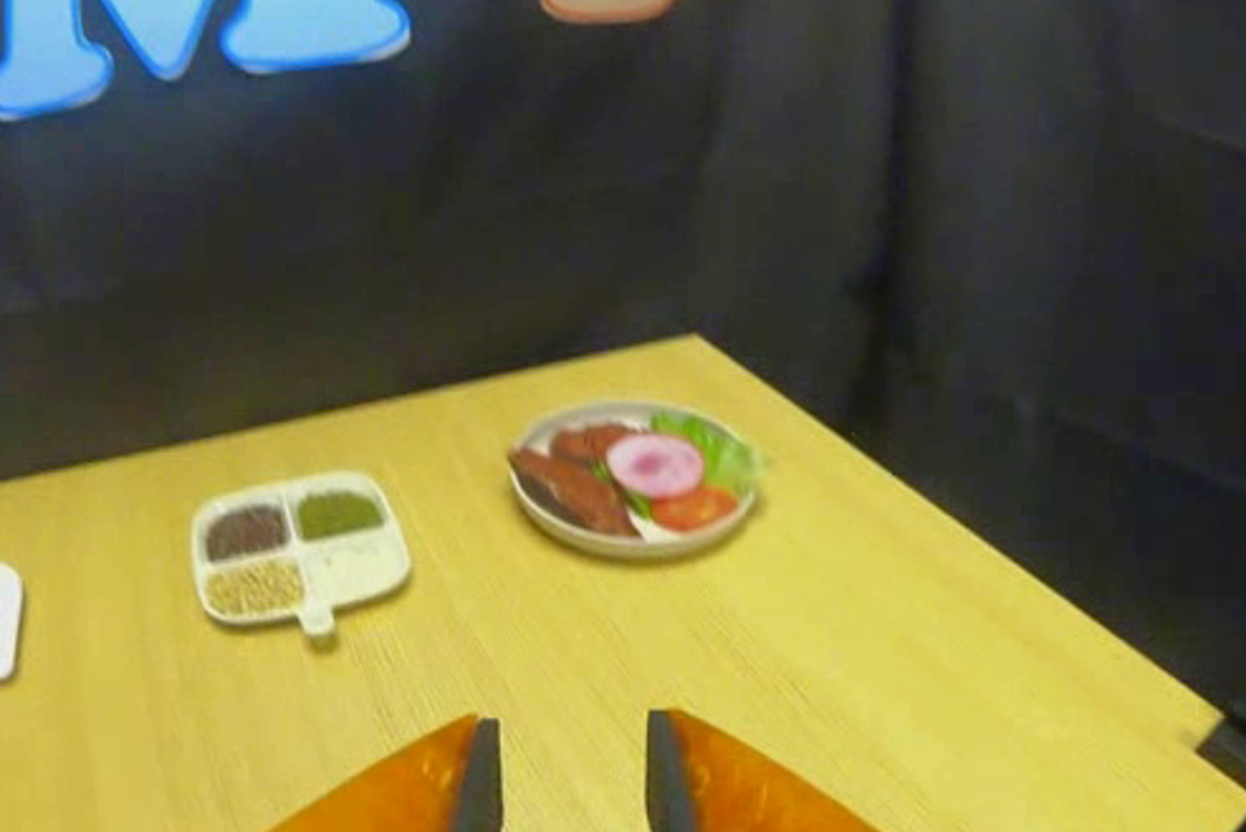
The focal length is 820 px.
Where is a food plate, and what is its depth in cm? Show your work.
Pixel: (630, 471)
Endpoints: (511, 480), (759, 480)
Apparent size = 759 - 511 = 248 px
Physical size ~ 20.4 cm
Distance = focal length * physical size / apparent size = 820 * 20.4 / 248 = 67.5 cm
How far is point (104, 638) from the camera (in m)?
0.45
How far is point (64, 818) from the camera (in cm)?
31.3
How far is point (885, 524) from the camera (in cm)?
64.1
